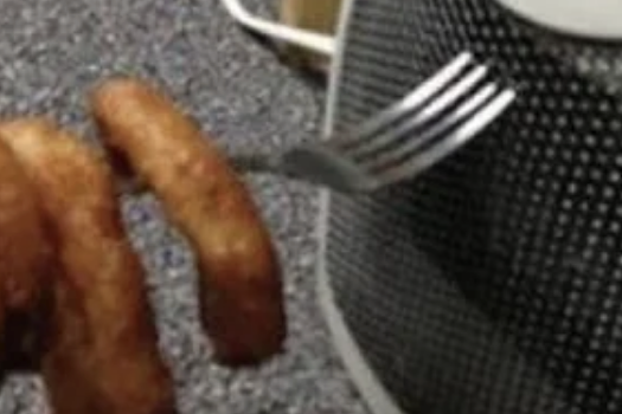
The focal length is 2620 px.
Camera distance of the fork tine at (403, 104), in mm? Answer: approximately 583 millimeters
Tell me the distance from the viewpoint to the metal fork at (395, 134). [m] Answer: approximately 0.574 meters
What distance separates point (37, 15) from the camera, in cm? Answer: approximately 82.6 centimeters
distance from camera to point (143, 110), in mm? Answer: approximately 550 millimeters
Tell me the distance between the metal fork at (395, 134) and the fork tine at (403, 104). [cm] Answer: approximately 1.1 centimeters
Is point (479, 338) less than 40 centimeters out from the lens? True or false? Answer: false
